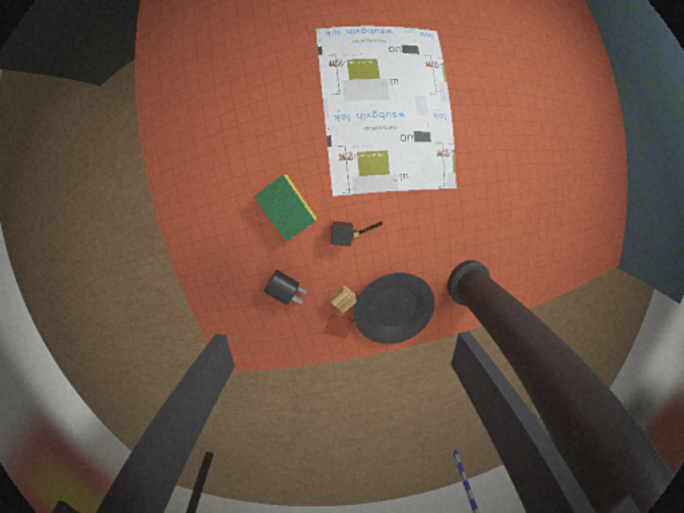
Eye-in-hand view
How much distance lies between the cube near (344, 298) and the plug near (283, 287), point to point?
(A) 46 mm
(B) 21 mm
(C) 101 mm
C
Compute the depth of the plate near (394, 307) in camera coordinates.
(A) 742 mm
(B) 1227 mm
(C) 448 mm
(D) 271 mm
C
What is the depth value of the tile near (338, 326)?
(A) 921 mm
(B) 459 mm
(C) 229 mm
B
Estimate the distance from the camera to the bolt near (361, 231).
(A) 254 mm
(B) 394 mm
B
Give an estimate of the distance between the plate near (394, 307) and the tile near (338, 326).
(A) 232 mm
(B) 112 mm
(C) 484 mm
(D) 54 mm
B
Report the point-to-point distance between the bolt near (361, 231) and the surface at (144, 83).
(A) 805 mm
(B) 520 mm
B
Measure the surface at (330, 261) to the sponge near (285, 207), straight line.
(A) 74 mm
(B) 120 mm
B
